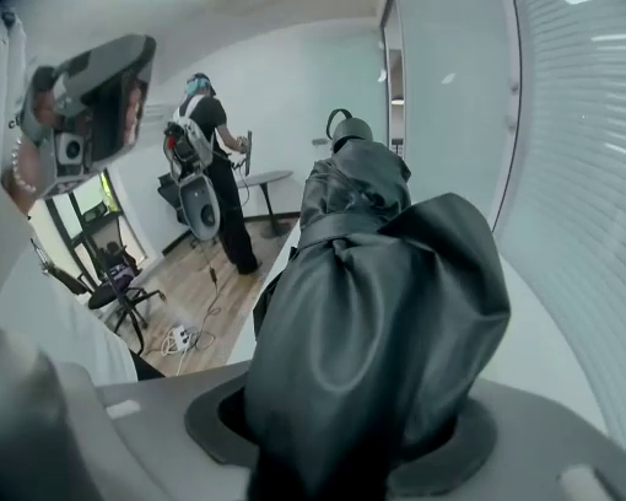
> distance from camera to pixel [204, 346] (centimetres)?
Pixel [204, 346] sits about 114.6 centimetres away.
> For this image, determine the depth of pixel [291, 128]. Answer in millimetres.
Pixel [291, 128] sits about 2171 millimetres away.
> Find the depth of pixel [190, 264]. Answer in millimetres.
Approximately 2216 millimetres.
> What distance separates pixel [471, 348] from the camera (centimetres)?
I'd estimate 5.7 centimetres.
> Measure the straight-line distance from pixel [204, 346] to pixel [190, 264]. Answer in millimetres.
Around 1414 millimetres, point to point.
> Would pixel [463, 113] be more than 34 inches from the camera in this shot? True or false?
False.
